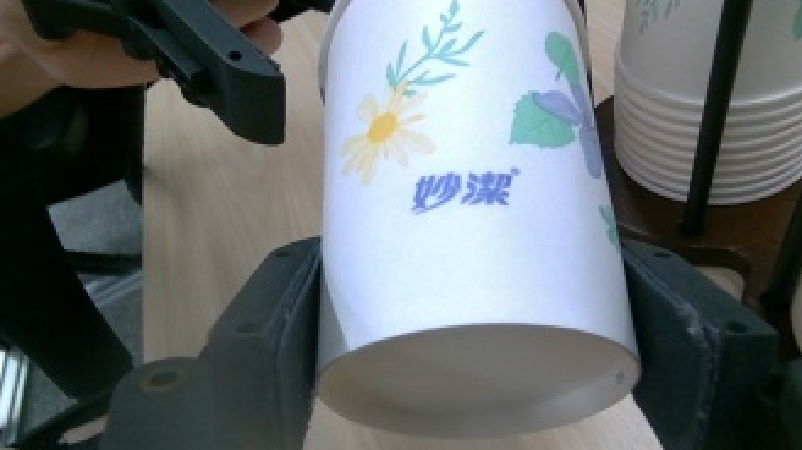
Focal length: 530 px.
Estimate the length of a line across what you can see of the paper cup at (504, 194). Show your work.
Physical span: about 4.4 cm
Endpoints: (326, 194), (607, 194)
Apparent span = 607 - 326 = 281 px
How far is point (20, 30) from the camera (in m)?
0.20
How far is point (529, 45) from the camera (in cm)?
8.3
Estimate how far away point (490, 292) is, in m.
0.07
